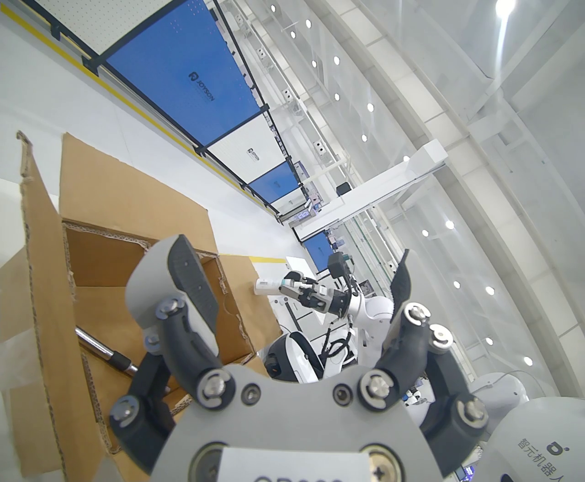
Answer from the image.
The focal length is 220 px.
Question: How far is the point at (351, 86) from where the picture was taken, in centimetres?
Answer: 624.1 centimetres

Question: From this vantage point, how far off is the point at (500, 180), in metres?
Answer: 4.433 metres

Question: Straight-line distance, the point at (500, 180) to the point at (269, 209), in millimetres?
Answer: 5122 millimetres

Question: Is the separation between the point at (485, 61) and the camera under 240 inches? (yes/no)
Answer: yes

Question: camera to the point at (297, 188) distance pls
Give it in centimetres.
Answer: 500.9 centimetres

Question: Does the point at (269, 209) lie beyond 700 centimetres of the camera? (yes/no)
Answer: no

